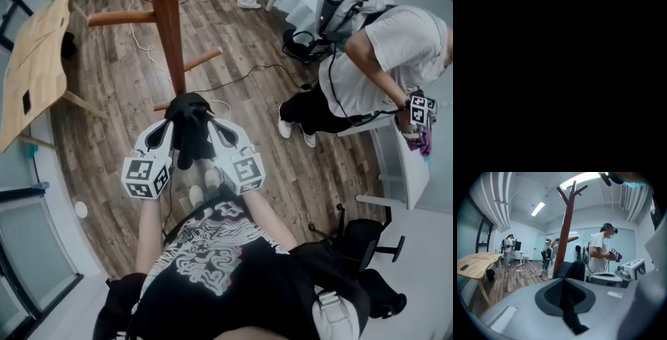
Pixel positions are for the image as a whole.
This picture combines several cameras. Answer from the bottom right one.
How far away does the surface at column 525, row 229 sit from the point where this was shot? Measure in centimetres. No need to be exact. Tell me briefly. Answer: Approximately 297 cm.
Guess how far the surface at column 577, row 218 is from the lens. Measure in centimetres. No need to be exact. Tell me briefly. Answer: 247 cm, roughly.
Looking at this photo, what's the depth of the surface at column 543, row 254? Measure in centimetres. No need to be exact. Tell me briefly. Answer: Estimated at 280 cm.
